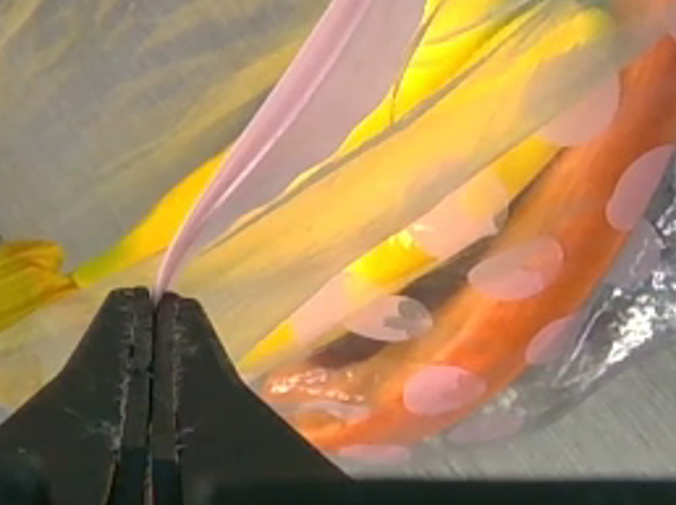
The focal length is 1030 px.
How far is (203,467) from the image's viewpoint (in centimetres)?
8.4

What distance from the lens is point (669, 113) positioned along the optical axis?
258 millimetres

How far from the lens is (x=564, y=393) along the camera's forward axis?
15.10 inches

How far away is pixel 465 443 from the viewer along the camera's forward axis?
1.321 ft

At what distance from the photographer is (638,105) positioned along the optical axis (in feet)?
0.816

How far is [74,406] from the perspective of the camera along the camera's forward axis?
9.6 cm

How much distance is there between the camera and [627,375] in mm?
383
